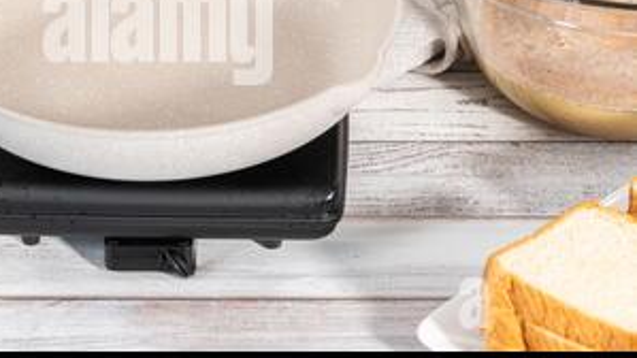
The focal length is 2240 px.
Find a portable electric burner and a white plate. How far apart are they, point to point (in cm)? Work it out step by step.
Portable electric burner: at (152, 205), depth ≈ 120.2 cm
White plate: at (469, 305), depth ≈ 117.7 cm
Offset in the image plane ≈ 17.4 cm
Depth offset = 120.2 - 117.7 = 2.5 cm
Straight-line distance = √(offset in the image plane² + depth offset²) = √(17.4² + 2.5²) = 17.6 cm
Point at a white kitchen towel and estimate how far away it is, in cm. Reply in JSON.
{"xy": [420, 24], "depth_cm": 143.0}
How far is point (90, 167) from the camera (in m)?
1.181
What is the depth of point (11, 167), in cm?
122.1
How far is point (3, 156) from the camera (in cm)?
122.7
